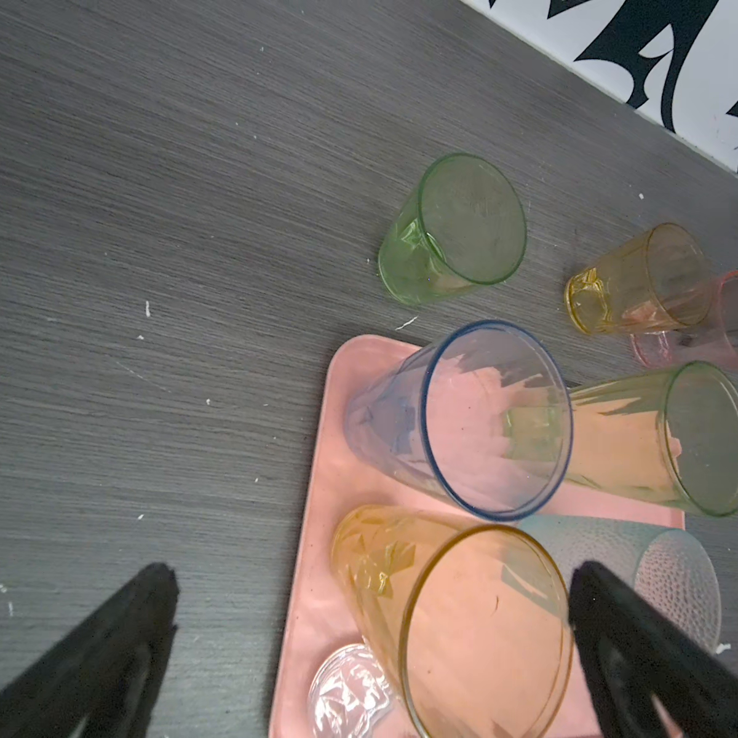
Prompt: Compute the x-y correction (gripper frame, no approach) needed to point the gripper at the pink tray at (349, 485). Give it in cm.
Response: 1.2 centimetres left, then 12.4 centimetres down

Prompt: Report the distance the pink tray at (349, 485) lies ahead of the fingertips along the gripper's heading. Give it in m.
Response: 0.163 metres

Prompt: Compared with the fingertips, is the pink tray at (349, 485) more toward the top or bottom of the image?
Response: top

